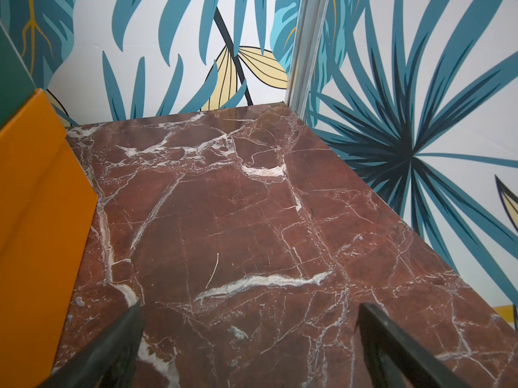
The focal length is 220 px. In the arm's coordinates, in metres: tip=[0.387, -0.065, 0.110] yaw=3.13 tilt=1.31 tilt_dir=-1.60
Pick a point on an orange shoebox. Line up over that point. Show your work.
Orange shoebox: at (12, 235)
Spot straight below the gripper: (244, 370)
Offset right in the picture ≈ -0.149 m
Offset up in the picture ≈ 0.045 m
Picture right, in the arm's axes = (cos(yaw), sin(yaw)) = (cos(3.13), sin(3.13)) = (-1.000, 0.012)
Picture up, in the arm's axes = (-sin(yaw), cos(yaw)) = (-0.012, -1.000)
Move = offset right × picture right + offset up × picture up = -0.149 × (-1.000, 0.012) + 0.045 × (-0.012, -1.000) = (0.148, -0.047) m
Goal = tip + move = (0.387, -0.065) + (0.148, -0.047) = (0.535, -0.112) m
Distance to move = √(0.148² + (-0.047)²) = 0.155 m
Lined up already (within 0.02 m)? 0.155 ≥ 0.02, so no
